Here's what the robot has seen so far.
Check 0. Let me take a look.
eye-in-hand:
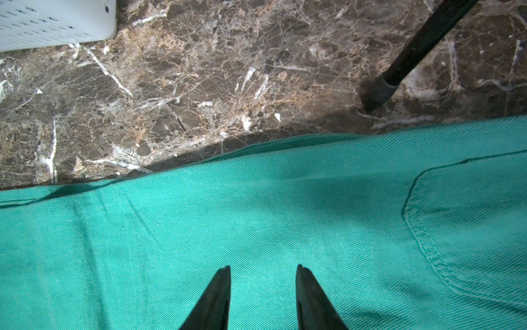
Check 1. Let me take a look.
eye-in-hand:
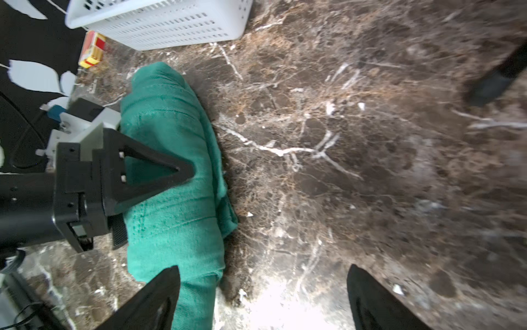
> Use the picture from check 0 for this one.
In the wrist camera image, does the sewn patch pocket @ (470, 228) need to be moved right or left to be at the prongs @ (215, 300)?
left
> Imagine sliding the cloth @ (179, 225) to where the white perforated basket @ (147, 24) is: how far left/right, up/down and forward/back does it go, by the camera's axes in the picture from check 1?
9.7 centimetres to the left, 25.7 centimetres up, 10.5 centimetres forward
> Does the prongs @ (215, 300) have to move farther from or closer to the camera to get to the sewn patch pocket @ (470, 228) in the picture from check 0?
farther
